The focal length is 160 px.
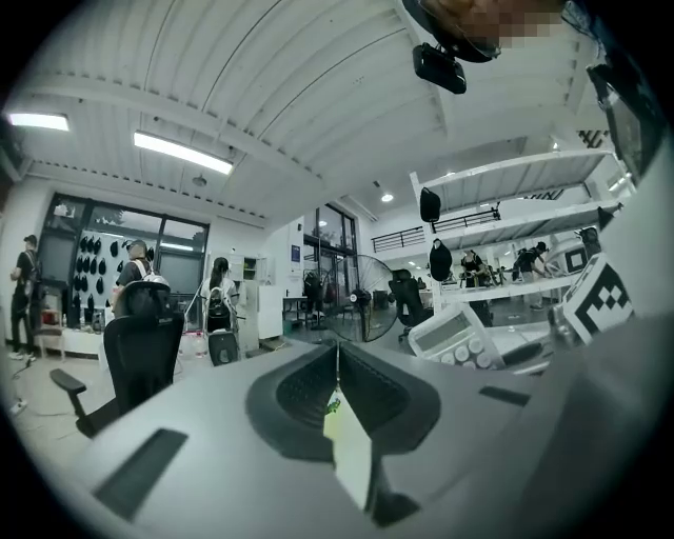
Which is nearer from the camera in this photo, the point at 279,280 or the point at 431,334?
the point at 431,334

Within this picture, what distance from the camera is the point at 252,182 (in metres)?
2.19

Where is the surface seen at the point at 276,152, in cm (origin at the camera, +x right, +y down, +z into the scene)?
(-75.3, -143.9, 165.9)

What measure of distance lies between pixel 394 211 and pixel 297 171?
6.50 metres

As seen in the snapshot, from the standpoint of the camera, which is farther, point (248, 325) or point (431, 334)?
point (248, 325)

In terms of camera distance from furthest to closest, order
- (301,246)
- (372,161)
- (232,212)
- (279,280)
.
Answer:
(301,246) > (279,280) > (232,212) > (372,161)

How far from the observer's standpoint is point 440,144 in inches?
54.17

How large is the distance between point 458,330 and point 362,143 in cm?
222.5

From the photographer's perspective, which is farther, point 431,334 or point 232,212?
point 232,212

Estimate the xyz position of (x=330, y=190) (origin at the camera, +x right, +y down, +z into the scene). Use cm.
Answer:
(-10.3, -119.3, 230.9)

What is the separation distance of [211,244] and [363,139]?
309.5cm

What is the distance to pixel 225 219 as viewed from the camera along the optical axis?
2.80 metres

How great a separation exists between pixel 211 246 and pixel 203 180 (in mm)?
1488

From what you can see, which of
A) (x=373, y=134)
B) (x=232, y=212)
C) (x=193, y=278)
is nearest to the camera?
(x=373, y=134)

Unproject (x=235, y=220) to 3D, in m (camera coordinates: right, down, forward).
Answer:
(-2.133, -0.982, 2.946)

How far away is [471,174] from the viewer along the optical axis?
83.0 centimetres

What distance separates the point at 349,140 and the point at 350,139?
21 mm

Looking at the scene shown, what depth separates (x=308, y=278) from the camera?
164.44 inches

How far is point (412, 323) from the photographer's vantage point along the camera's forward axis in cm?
202.9

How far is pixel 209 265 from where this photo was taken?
233.1cm

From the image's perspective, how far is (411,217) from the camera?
267.78 inches

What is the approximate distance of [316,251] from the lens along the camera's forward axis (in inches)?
204.53

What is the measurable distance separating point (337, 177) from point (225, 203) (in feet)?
7.26
